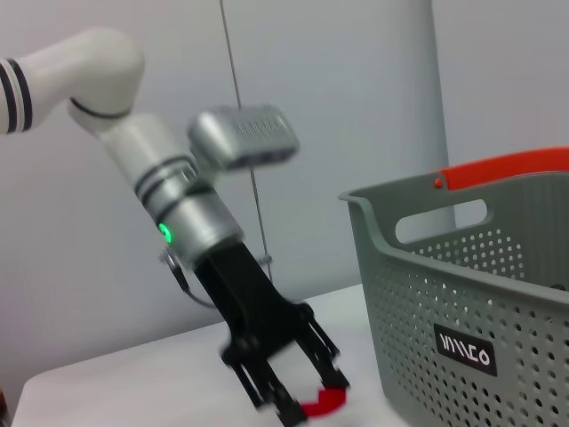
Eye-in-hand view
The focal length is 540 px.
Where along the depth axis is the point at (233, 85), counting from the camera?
0.823 m
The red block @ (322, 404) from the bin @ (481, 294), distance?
0.173 m
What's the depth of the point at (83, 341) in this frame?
0.801 m
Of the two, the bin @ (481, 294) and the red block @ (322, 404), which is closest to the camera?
the bin
